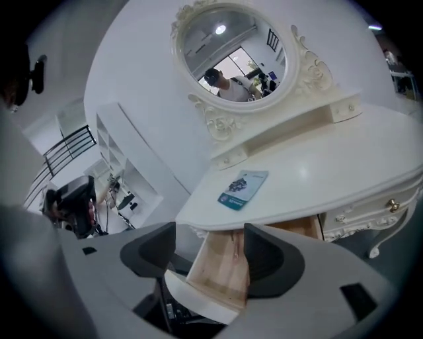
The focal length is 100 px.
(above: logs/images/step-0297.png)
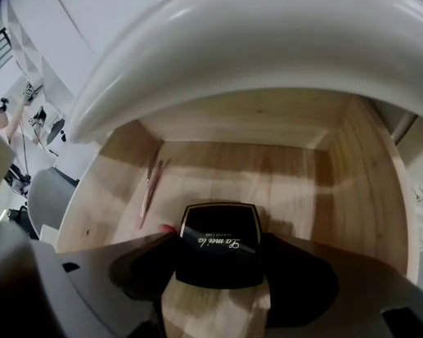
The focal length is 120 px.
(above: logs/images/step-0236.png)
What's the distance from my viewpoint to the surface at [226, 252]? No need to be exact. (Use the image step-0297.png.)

Maybe 28 cm.

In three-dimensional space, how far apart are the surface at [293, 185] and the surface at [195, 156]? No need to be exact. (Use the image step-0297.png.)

Roughly 67 cm in a straight line.

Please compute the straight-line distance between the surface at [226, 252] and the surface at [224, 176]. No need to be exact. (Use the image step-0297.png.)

Approximately 30 cm.

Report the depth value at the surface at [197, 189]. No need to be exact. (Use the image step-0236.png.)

Close to 15 cm.

